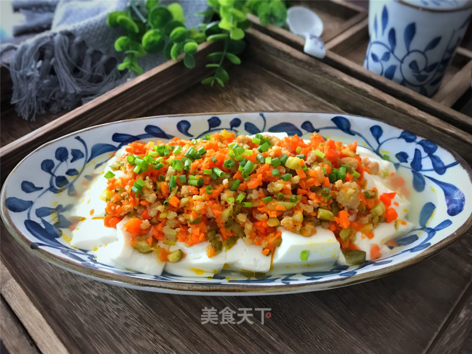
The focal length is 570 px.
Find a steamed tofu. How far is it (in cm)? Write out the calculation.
Position in the image: (305, 252)
Endpoints: (273, 258), (338, 245)
Apparent size = √((338 - 273)² + (258 - 245)²) = 66 px
Real size ≈ 4.0 cm
Distance from the camera = focal length · real size / apparent size = 570 · 4.0 / 66 = 34.5 cm
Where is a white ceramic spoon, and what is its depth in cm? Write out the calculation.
Position in the image: (307, 29)
Endpoints: (294, 6), (323, 58)
Apparent size = √((323 - 294)² + (58 - 6)²) = 60 px
Real size ≈ 5.7 cm
Distance from the camera = focal length · real size / apparent size = 570 · 5.7 / 60 = 54.1 cm
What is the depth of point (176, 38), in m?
0.470
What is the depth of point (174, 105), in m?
0.475
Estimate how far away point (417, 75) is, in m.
0.450
